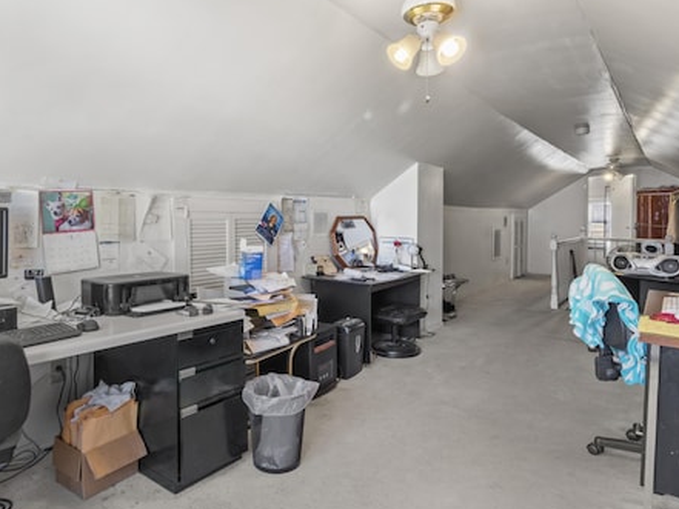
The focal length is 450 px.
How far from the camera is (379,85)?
11.0ft

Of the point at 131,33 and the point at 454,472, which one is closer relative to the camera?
the point at 131,33

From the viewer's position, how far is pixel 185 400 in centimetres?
216

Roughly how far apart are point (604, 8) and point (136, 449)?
3137mm

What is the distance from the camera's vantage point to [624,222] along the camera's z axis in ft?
31.1

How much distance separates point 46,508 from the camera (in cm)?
204

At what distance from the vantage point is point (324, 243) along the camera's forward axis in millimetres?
4622

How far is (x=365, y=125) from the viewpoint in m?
3.75

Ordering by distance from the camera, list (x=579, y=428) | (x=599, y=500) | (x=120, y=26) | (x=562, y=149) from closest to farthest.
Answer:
1. (x=120, y=26)
2. (x=599, y=500)
3. (x=579, y=428)
4. (x=562, y=149)

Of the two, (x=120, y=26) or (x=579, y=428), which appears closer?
(x=120, y=26)

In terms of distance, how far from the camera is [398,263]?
5.09 m

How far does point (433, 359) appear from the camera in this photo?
4.47m

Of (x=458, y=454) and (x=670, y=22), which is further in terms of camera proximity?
(x=458, y=454)

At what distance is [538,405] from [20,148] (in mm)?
3662

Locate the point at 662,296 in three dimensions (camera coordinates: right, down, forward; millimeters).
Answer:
(2210, 277, 3334)

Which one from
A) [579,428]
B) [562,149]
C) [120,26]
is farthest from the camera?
[562,149]

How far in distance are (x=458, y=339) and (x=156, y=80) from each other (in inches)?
164

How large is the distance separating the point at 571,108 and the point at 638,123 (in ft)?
2.52

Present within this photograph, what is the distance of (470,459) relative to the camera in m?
2.63

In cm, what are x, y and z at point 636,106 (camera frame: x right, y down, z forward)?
(255, -129, 409)

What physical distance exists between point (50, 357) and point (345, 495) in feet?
4.83

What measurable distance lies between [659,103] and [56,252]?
439 cm

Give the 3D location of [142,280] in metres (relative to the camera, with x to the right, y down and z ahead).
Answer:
(-1.07, 0.14, 2.38)
